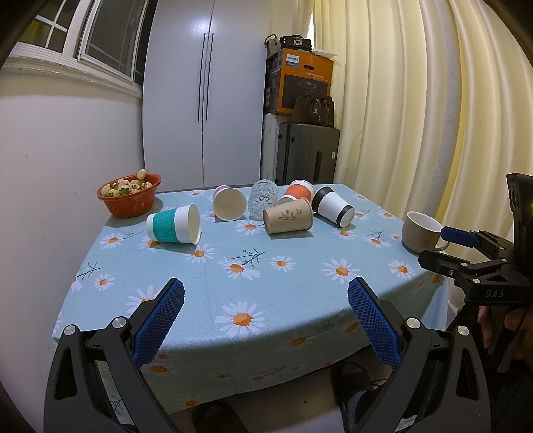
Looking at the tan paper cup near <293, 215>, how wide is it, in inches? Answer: approximately 2.3 in
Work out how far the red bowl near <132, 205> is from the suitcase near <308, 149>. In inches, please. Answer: approximately 46.2 in
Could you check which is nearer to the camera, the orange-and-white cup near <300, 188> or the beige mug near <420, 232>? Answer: the beige mug
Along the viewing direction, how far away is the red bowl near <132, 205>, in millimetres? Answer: approximately 410 mm
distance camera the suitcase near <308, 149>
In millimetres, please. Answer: approximately 1313 mm
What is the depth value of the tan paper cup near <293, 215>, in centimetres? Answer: approximately 39.8 cm
